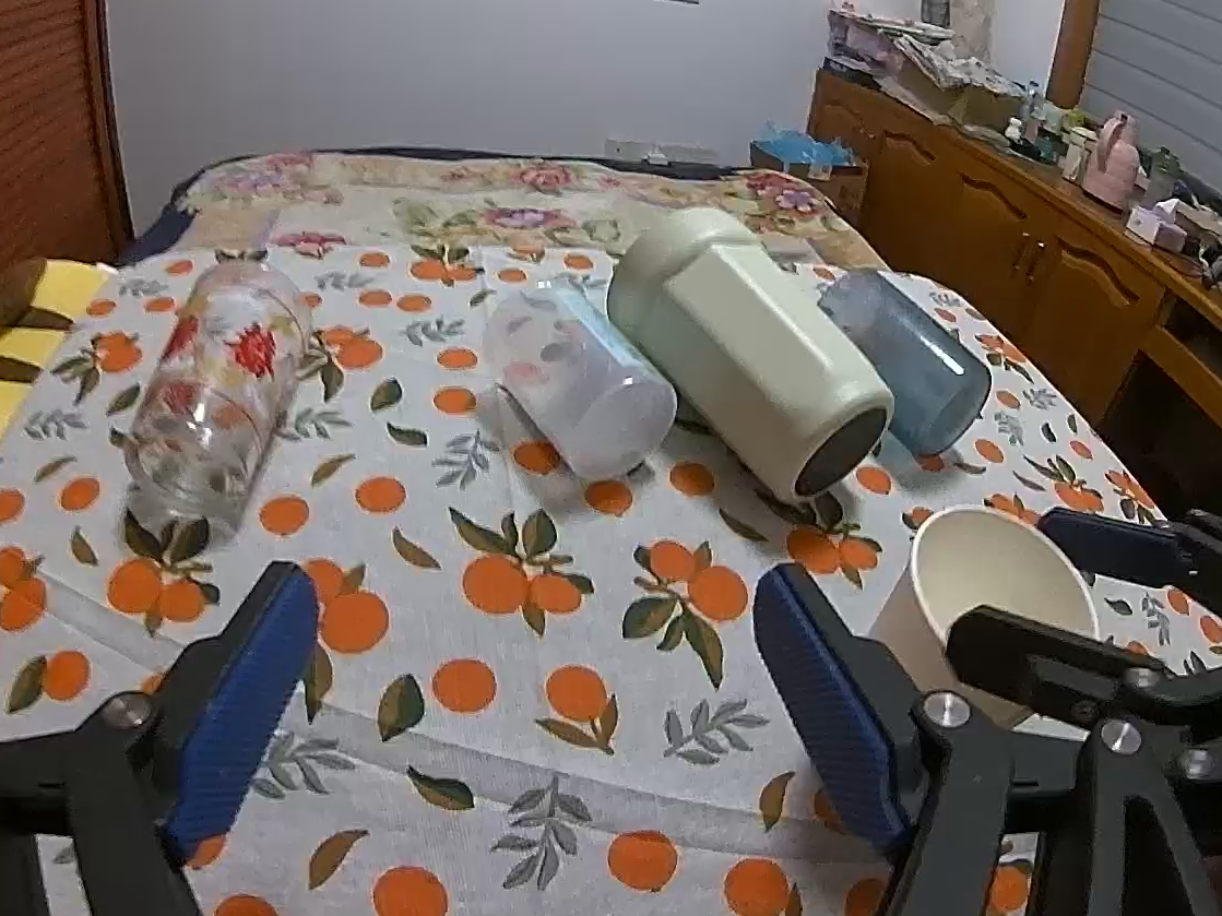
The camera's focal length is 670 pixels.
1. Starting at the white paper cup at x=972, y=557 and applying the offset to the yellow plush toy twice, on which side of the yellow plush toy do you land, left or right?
left
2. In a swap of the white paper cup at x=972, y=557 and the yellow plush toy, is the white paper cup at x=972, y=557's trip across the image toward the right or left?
left
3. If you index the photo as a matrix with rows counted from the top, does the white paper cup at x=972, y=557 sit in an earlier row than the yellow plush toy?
no
